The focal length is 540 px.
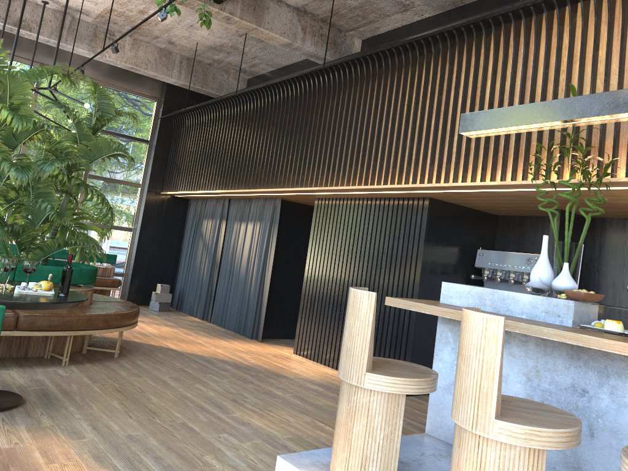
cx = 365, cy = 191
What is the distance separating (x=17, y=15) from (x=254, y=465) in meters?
7.76

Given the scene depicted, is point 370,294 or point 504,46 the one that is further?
point 504,46

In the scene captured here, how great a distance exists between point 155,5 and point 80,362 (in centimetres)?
495

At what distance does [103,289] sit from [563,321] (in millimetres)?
8420

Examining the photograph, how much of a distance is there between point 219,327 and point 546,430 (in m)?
7.03

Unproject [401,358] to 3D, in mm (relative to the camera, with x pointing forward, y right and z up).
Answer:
(5581, 366, -1707)

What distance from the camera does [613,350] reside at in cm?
258

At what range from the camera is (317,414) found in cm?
443

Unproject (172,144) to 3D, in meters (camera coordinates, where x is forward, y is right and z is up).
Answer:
(10.11, -3.59, 0.88)

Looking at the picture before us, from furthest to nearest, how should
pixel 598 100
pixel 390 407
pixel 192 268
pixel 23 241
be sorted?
1. pixel 192 268
2. pixel 23 241
3. pixel 598 100
4. pixel 390 407

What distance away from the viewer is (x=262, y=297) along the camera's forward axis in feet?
25.3

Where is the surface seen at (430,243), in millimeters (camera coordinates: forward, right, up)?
(5707, 681, -537)

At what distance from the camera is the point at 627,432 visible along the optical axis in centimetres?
284

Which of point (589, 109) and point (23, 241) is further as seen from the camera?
point (23, 241)

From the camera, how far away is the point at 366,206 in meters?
6.44

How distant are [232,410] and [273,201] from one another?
3.99 m

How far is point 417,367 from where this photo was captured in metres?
3.09

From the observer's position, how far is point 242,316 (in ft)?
26.2

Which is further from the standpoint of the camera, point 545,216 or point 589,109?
point 545,216

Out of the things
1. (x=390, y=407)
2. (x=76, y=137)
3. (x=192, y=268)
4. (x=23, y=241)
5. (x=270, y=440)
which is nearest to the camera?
(x=390, y=407)

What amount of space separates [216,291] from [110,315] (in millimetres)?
3598

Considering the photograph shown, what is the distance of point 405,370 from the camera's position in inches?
116

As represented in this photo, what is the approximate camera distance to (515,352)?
340cm
